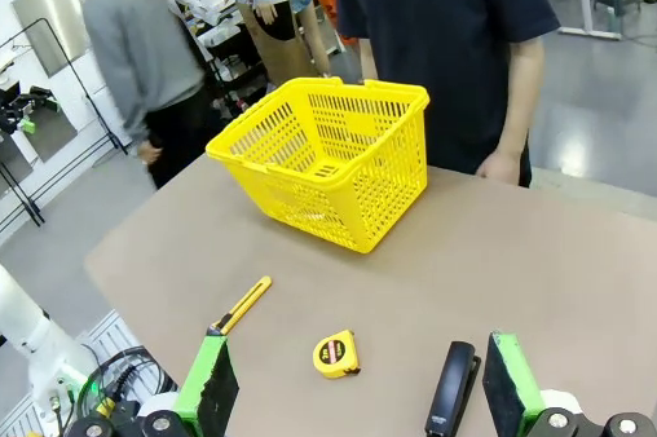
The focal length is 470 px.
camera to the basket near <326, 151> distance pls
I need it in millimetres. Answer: Somewhere near 995mm.
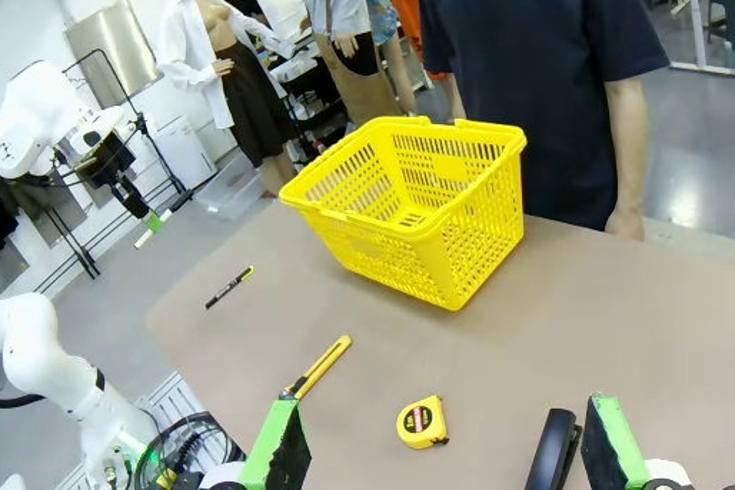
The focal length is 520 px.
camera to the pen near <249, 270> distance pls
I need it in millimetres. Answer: Somewhere near 1045mm.
